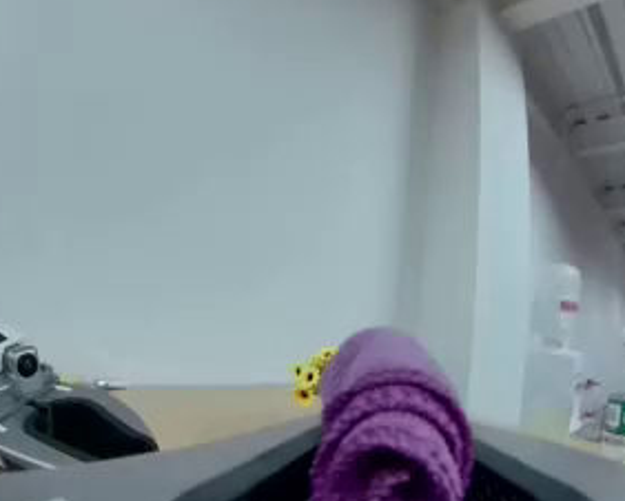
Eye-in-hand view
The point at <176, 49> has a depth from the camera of 84.6 cm.
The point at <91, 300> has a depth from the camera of 71.9 cm.
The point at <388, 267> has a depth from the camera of 119.7 cm.
